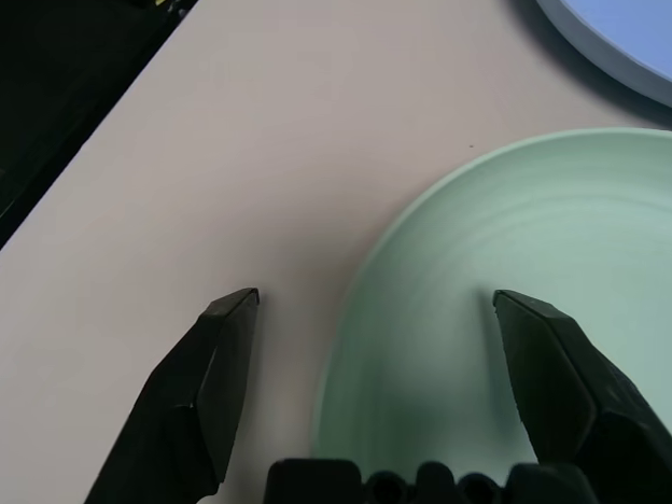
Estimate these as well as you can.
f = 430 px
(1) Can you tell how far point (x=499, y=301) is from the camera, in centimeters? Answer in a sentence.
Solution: Looking through the camera, point (x=499, y=301) is about 11.8 cm away.
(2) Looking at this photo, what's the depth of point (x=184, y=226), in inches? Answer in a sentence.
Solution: Relative to the camera, point (x=184, y=226) sits at a depth of 5.7 in.
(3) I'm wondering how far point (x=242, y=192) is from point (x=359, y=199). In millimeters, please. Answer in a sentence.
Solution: Measured point to point, point (x=359, y=199) and point (x=242, y=192) are 41 mm apart.
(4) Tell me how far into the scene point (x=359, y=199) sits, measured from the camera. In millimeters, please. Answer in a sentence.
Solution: In camera coordinates, point (x=359, y=199) has a depth of 148 mm.
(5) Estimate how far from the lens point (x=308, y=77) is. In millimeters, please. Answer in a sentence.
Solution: Measured from the camera, point (x=308, y=77) is 165 mm away.
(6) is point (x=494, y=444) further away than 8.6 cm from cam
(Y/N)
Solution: Y
